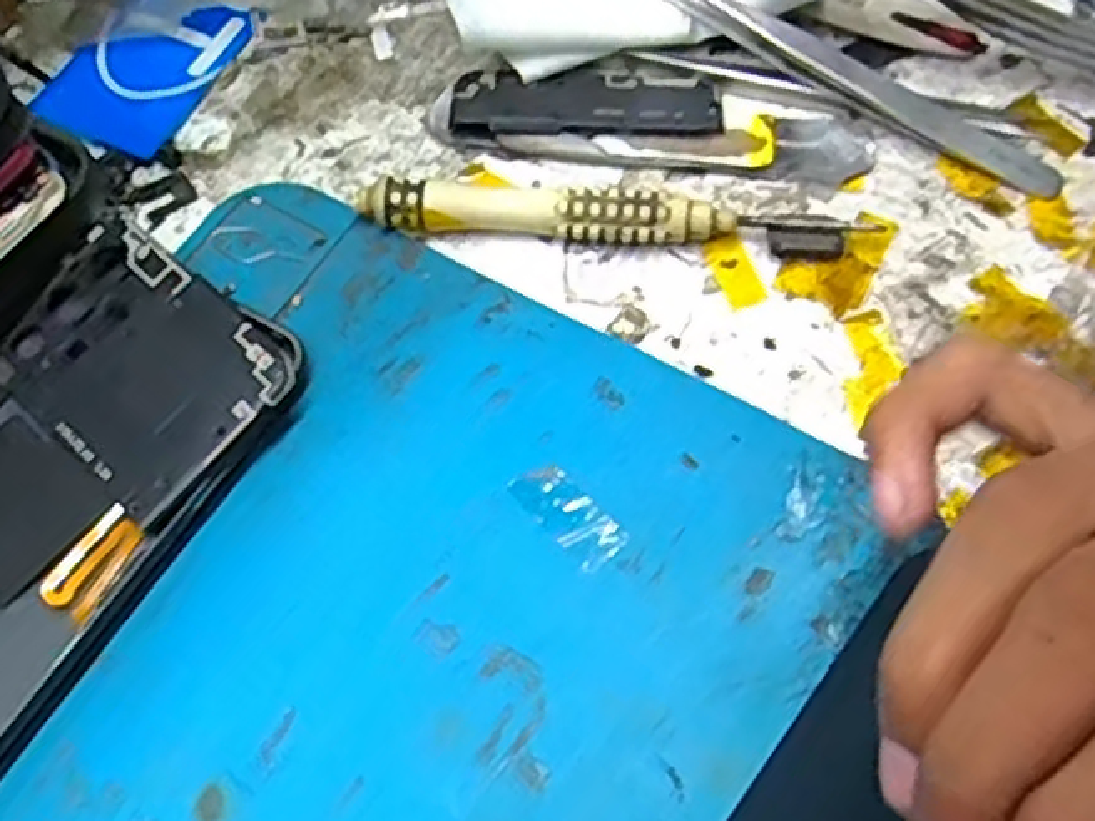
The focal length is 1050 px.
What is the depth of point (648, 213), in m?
0.256
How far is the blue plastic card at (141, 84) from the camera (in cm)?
29.5
